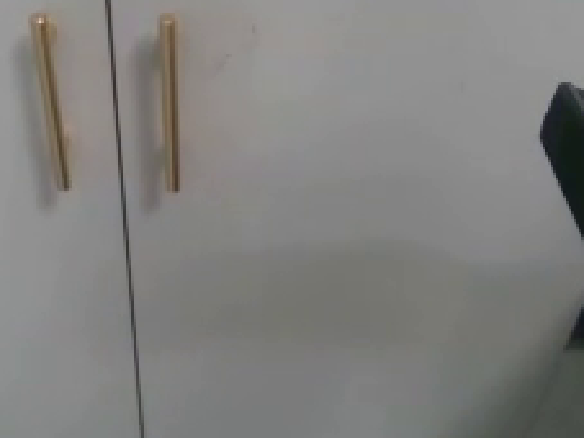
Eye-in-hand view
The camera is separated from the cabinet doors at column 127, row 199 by 65.2 centimetres.
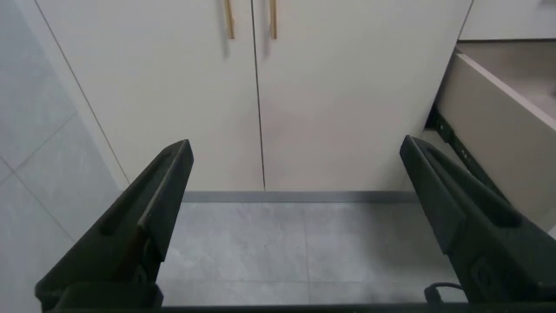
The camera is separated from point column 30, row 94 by 55.4 centimetres.
